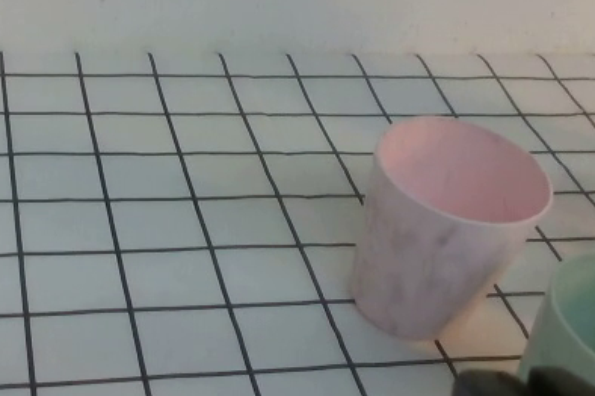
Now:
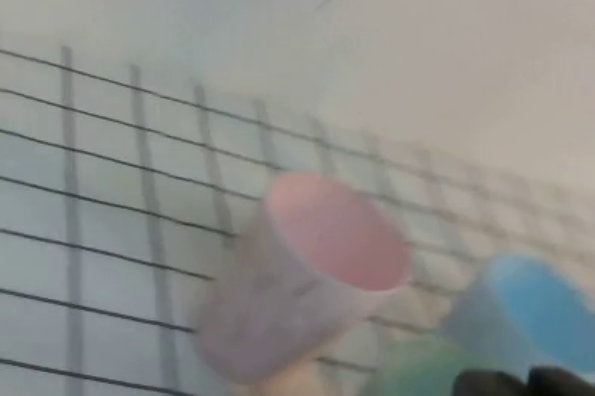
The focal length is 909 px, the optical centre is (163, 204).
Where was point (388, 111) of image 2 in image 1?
[488, 27]
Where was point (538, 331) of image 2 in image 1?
out of view
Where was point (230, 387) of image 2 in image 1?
[402, 347]
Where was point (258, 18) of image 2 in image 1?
out of view
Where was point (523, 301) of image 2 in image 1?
out of view
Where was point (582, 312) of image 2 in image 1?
out of view
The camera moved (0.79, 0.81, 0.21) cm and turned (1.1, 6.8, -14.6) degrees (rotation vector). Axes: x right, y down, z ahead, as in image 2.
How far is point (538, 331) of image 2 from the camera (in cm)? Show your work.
Match in image 1: out of view, so can't triangulate
Depth by eye ≈ 47.0 cm
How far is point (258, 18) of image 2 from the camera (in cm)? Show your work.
Match in image 1: out of view, so can't triangulate
Depth by eye ≈ 58.6 cm
